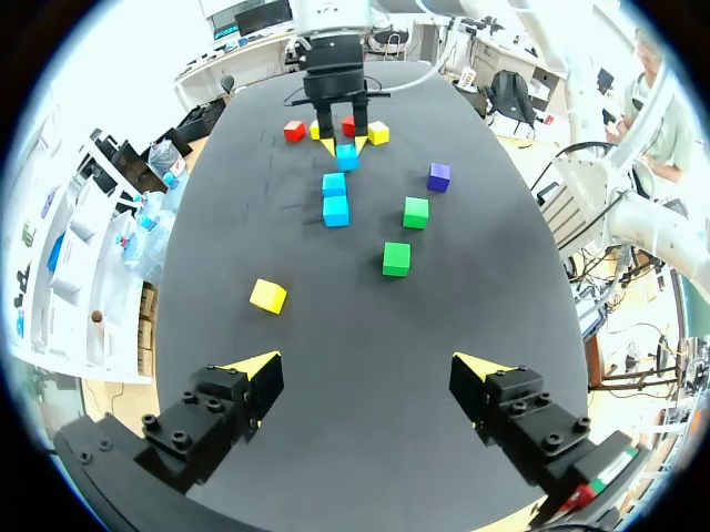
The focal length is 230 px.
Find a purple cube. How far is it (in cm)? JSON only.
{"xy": [439, 174], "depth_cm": 30.8}
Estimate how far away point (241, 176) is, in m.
0.366
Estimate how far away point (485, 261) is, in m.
0.289
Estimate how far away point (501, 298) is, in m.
0.269
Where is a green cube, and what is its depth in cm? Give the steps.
Pixel: (395, 265)
Endpoints: (395, 275), (398, 243)
Apparent span = √((398 - 395)² + (275 - 243)²) = 32 px
Actual span ≈ 3.7 cm
Distance from the camera = focal length × actual span / apparent span = 230 × 3.7 / 32 = 26.6 cm
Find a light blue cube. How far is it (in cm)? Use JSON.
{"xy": [334, 182], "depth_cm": 30.7}
